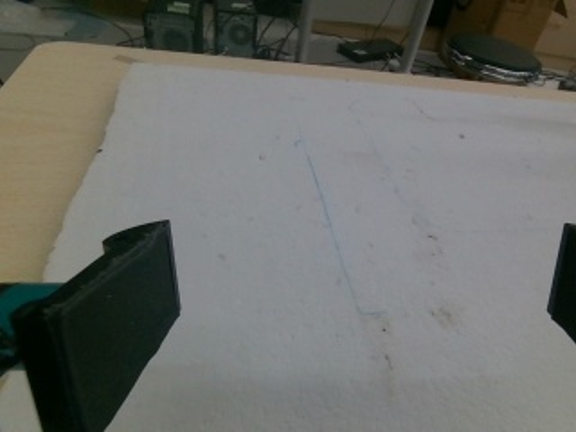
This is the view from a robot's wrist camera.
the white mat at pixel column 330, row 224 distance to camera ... 23 cm
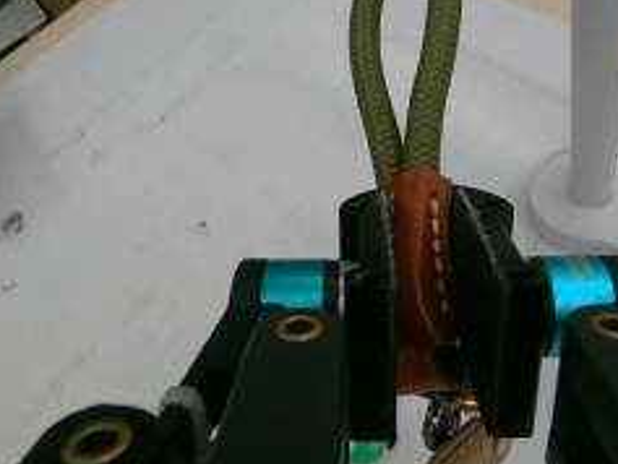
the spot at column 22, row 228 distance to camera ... 41 cm
